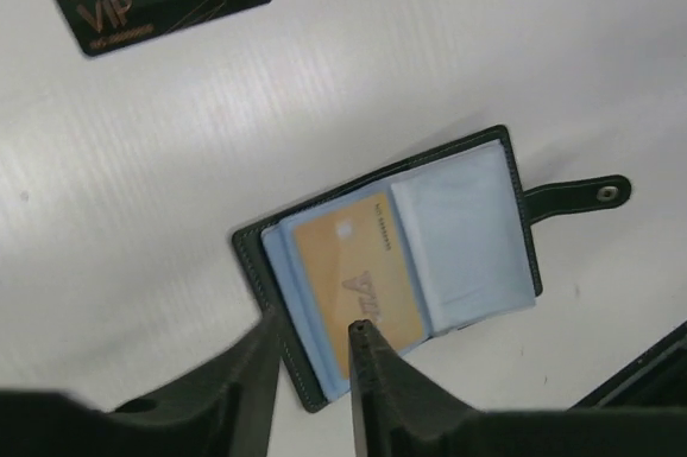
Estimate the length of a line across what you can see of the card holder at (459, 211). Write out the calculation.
Real span ~ 10.2 cm
Opposite edges: (406, 160), (477, 319)
Span in pixels = sqrt((477 - 406)**2 + (319 - 160)**2) = 174 px
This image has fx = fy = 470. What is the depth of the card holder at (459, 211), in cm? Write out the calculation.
Distance = focal length * real span / span in pixels = 470 * 10.2 / 174 = 27.6 cm
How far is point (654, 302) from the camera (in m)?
0.375
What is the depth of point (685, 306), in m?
0.397
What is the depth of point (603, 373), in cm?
35.9
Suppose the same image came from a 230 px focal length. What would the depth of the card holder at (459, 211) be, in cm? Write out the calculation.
Distance = focal length * real span / span in pixels = 230 * 10.2 / 174 = 13.5 cm
